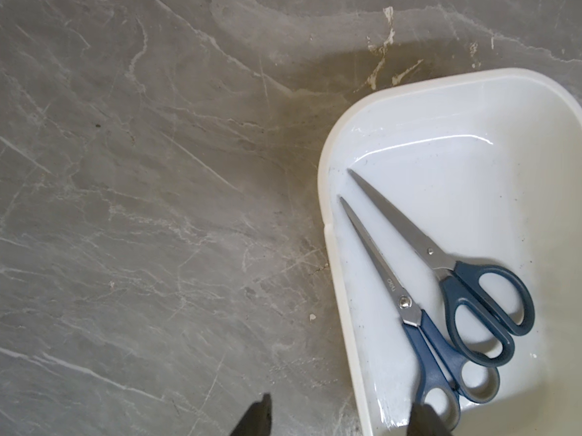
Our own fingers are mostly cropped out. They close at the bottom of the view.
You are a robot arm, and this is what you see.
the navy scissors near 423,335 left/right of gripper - Right
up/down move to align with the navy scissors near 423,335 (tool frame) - 8.2 cm down
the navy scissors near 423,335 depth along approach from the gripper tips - 12.2 cm
